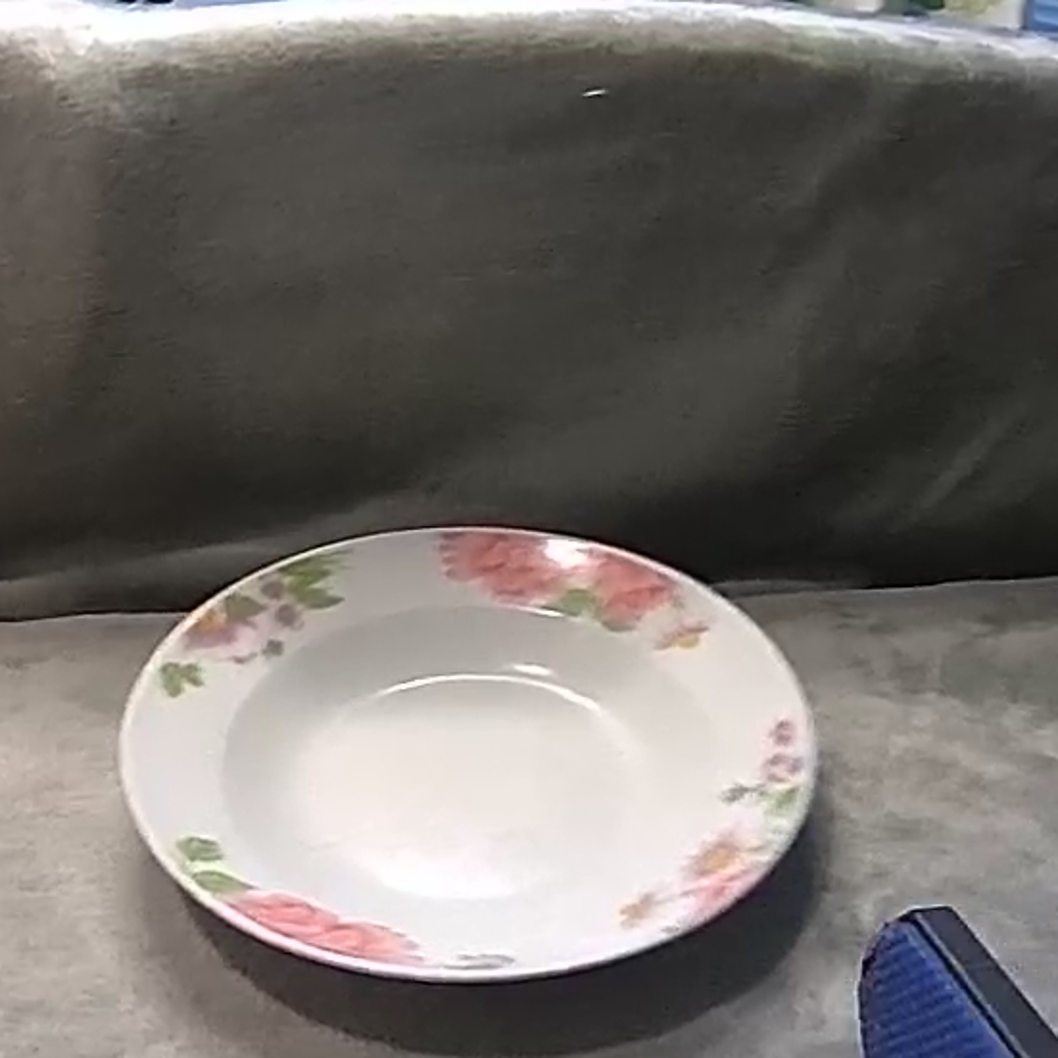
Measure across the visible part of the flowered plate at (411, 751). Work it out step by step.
Physical size ≈ 17.7 cm
Opposite edges: (121, 753), (813, 753)
Size in the image = 813 − 121 = 692 px
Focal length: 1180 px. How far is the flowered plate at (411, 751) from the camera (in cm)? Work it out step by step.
Distance = focal length × physical size ÷ size in the image = 1180 × 17.7 ÷ 692 = 30.2 cm
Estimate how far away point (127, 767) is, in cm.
28.9
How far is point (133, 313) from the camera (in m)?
0.35
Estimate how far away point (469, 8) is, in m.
0.33
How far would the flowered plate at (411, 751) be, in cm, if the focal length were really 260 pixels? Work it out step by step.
Distance = focal length × physical size ÷ size in the image = 260 × 17.7 ÷ 692 = 6.7 cm
